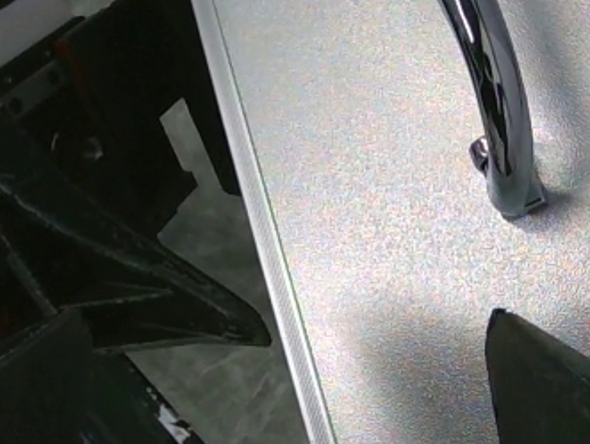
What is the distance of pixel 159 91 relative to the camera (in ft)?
0.988

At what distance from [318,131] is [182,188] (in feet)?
0.473

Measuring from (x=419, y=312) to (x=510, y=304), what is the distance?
0.078 feet

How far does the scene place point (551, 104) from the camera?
0.168 m

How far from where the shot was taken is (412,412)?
0.175 meters

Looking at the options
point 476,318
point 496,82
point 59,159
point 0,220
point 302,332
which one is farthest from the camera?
point 59,159

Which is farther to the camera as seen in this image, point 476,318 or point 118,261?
point 118,261

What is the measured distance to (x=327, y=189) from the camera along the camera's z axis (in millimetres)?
201

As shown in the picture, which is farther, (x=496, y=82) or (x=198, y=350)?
(x=198, y=350)

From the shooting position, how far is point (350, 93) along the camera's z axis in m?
0.201

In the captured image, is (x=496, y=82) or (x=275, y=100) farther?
(x=275, y=100)

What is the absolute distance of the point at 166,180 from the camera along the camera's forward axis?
0.325 metres

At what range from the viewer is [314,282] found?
0.198m

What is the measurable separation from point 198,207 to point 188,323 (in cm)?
20.3

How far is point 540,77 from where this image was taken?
0.558 ft

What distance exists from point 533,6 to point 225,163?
0.593ft

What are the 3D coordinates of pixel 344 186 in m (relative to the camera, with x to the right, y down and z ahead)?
(0.014, -0.010, 0.197)

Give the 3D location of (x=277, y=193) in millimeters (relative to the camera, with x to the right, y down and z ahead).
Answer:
(-5, -8, 211)

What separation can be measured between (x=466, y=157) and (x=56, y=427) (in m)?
0.114

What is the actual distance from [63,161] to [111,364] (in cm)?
24.3

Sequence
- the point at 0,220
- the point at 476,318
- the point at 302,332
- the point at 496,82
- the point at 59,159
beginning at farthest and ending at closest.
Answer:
the point at 59,159, the point at 0,220, the point at 302,332, the point at 476,318, the point at 496,82

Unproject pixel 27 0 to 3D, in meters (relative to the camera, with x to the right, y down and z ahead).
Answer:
(-0.098, -0.081, 0.260)

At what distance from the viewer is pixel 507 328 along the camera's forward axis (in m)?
0.133
